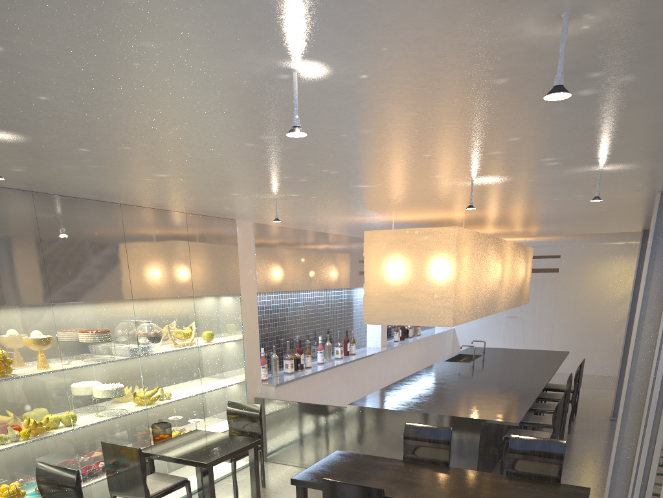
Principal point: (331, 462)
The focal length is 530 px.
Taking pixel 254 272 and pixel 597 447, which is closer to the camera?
pixel 254 272

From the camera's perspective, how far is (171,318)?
225 centimetres

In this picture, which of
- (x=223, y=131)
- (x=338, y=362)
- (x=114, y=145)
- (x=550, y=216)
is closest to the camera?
(x=223, y=131)

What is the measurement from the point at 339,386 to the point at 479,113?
8.84 feet

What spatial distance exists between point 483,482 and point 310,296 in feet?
7.13

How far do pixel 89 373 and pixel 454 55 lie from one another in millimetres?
1639

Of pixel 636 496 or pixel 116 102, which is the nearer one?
pixel 116 102

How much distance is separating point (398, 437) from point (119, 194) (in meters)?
1.50

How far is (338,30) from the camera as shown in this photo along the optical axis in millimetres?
595

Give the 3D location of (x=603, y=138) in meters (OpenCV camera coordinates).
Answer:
(0.55, -0.66, 1.08)

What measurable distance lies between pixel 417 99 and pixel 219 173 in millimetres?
739

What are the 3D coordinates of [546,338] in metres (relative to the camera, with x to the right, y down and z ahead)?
(2.23, -1.29, 5.53)

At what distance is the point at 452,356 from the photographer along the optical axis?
4186 mm

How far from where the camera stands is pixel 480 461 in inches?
97.3

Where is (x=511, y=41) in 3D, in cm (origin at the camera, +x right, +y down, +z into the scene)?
(21, -50, 63)

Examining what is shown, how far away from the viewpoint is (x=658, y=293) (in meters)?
1.92

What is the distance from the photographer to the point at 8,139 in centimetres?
104

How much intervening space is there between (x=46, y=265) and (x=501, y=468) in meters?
2.11

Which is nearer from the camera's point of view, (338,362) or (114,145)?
(114,145)

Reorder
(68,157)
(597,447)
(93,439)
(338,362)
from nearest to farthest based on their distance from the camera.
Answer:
(68,157) < (93,439) < (597,447) < (338,362)

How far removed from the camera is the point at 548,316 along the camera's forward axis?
5.46 meters

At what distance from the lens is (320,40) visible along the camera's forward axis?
621 millimetres

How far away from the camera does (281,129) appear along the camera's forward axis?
991mm
